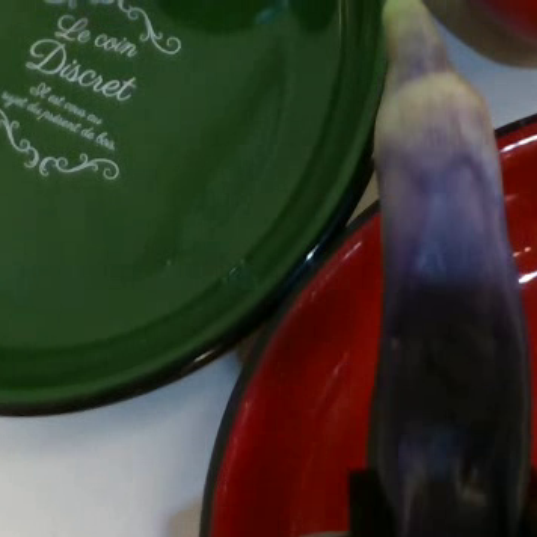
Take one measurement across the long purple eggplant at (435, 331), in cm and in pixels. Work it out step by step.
Actual span ≈ 2.5 cm
Edge pixels: (382, 331), (524, 331)
Apparent span = 524 − 382 = 142 px
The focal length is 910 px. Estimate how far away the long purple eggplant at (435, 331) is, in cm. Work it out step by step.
Distance = focal length × actual span ÷ apparent span = 910 × 2.5 ÷ 142 = 16.0 cm
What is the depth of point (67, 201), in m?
0.300
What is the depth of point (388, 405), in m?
0.163
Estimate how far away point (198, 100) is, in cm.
29.4
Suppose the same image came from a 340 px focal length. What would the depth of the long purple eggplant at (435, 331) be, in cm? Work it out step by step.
Distance = focal length × actual span ÷ apparent span = 340 × 2.5 ÷ 142 = 6.0 cm
